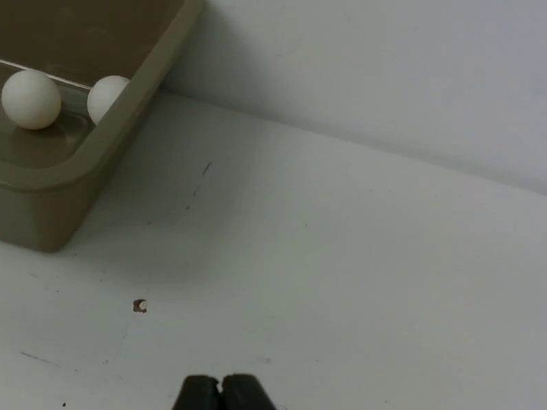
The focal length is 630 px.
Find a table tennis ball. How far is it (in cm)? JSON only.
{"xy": [31, 95], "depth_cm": 43.0}
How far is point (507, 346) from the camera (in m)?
0.375
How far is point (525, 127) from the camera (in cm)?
43.9
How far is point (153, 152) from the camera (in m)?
0.457
